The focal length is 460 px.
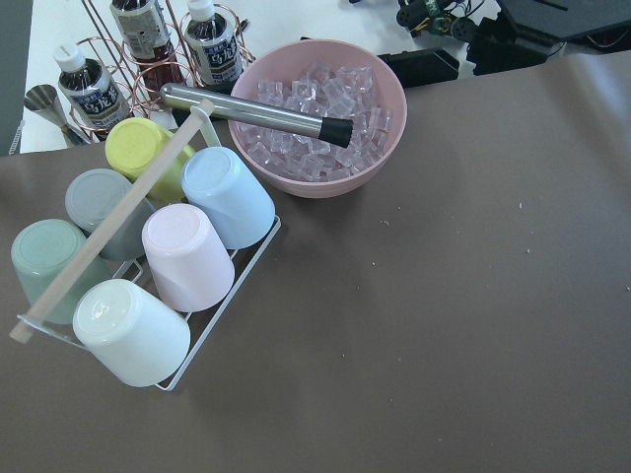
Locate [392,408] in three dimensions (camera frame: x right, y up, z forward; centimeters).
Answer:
(8.0, -17.5, 47.5)

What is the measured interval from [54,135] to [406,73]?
51.1 centimetres

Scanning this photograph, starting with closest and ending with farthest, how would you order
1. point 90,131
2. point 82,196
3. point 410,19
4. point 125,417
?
point 82,196
point 125,417
point 90,131
point 410,19

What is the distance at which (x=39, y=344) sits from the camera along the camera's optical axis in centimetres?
51.3

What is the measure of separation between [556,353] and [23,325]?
1.649 ft

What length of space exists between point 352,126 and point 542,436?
0.38m

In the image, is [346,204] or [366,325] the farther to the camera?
[346,204]

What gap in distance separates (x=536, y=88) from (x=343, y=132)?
0.31 metres

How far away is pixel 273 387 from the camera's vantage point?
0.49 meters

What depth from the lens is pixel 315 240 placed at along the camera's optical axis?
0.55 m

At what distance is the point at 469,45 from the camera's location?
2.372 ft

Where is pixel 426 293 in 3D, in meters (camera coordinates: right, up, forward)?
(0.126, -0.061, 0.522)

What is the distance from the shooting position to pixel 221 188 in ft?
1.31

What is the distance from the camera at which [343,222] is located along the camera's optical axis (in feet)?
1.84

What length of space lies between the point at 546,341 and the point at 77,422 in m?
0.51

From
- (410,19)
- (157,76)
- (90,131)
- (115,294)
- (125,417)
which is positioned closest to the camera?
(115,294)

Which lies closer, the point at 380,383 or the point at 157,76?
the point at 380,383

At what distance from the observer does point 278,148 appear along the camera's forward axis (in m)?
0.53

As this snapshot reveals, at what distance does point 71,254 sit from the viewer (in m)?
0.38

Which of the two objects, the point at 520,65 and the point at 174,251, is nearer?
the point at 174,251

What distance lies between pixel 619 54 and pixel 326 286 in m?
0.54

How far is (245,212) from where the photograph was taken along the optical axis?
427mm

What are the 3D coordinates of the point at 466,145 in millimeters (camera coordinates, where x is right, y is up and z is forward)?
(196, 122, 597)
